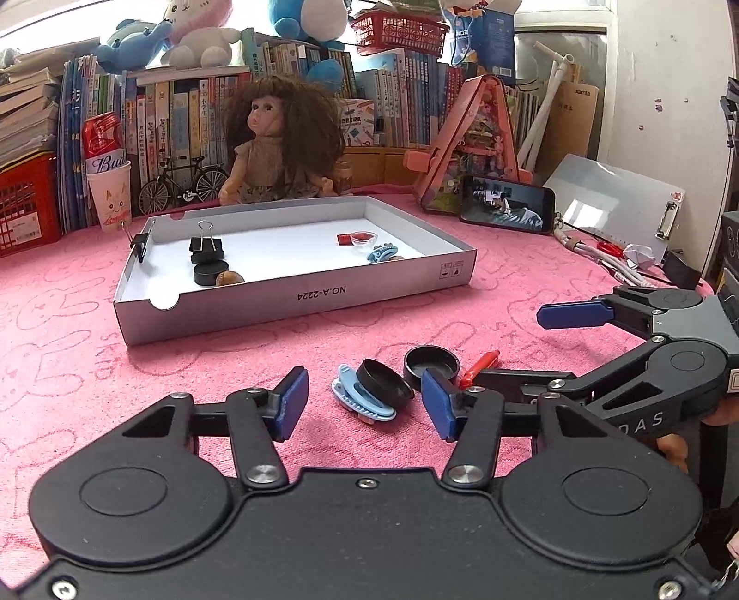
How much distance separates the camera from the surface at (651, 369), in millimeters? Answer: The distance between the lens and the surface at (651, 369) is 106 mm.
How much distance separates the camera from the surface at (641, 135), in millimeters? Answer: The distance between the lens and the surface at (641, 135) is 521 mm.
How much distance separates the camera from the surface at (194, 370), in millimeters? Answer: The distance between the lens and the surface at (194, 370) is 188 mm.
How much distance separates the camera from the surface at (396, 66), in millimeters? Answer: The distance between the lens and the surface at (396, 66) is 614 mm.
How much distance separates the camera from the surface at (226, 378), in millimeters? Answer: The distance between the lens and the surface at (226, 378) is 186 mm.
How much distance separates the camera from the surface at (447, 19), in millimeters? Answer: The distance between the lens and the surface at (447, 19) is 694 mm.
